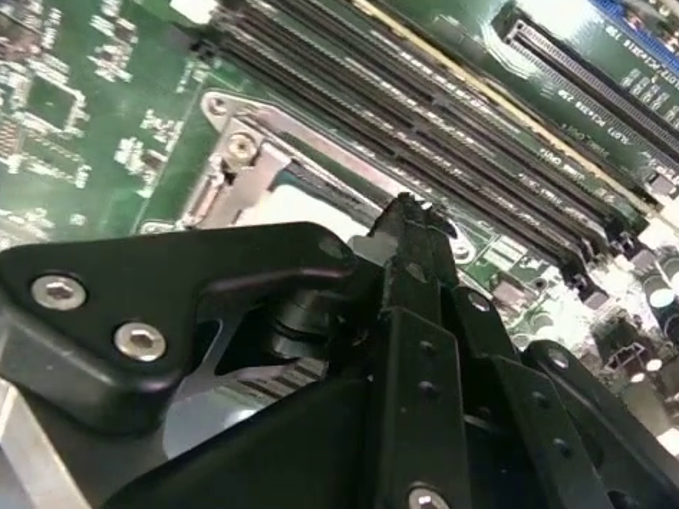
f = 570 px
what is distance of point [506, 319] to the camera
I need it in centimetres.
21.1 cm
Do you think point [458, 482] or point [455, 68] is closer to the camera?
Point [458, 482]
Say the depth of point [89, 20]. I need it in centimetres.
16.8 cm
